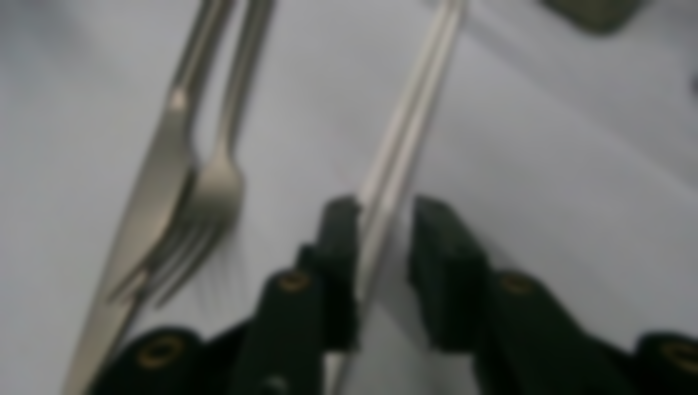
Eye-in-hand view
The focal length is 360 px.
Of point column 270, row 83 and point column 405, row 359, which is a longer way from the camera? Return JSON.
{"value": "point column 270, row 83"}
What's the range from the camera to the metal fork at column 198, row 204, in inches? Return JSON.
{"value_in": 5.2}
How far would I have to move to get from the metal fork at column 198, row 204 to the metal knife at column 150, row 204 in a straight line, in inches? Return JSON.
{"value_in": 0.8}
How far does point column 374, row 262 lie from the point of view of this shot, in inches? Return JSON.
{"value_in": 4.7}
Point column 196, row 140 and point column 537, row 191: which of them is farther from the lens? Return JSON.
{"value": "point column 196, row 140"}
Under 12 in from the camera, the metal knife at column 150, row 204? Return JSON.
{"value": true}
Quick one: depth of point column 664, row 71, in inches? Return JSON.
{"value_in": 5.1}
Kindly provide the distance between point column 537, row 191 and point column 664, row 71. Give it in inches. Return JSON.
{"value_in": 2.7}
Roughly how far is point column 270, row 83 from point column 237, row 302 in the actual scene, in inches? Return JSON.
{"value_in": 3.5}
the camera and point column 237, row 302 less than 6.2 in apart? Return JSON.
{"value": true}
